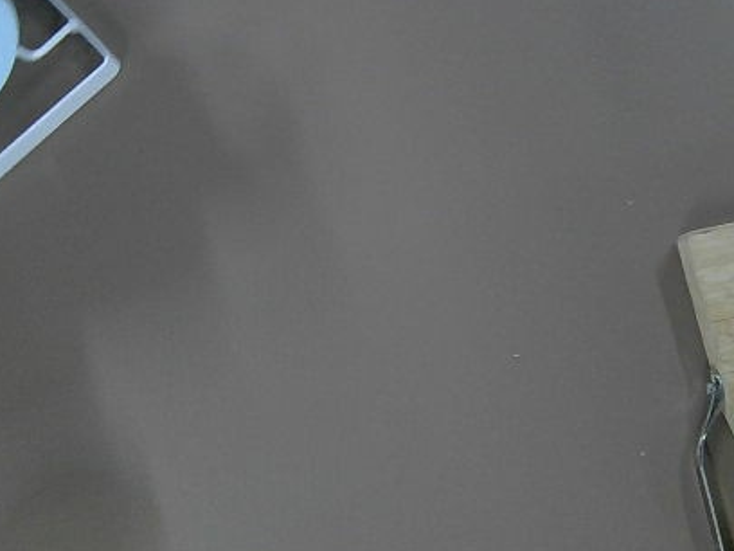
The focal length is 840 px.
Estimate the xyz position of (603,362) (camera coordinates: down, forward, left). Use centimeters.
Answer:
(3.9, 36.8, -10.5)

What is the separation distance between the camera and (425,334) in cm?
37.6

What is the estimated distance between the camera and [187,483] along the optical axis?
379mm

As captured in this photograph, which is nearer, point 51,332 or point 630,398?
point 630,398

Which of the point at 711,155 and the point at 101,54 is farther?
the point at 101,54

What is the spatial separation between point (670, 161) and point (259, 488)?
0.236m

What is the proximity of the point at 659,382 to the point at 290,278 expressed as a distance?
0.171 m

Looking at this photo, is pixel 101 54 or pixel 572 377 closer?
pixel 572 377

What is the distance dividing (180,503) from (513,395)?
0.506ft

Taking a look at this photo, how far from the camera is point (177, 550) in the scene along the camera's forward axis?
0.377 m

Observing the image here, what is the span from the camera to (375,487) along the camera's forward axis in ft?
1.220

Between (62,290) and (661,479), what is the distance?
28.1 cm

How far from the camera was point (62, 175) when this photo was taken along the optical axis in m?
0.397

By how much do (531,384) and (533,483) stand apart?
0.140 feet

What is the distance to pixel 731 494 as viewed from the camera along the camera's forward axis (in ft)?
1.177

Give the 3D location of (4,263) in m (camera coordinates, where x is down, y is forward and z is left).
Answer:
(-0.006, 0.395, 0.166)

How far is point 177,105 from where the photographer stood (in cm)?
39.6

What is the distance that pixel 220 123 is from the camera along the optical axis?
39.3 cm

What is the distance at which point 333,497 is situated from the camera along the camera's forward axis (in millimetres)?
373

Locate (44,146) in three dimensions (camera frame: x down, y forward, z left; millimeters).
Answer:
(-60, 399, 150)

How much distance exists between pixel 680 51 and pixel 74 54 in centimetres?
28.4
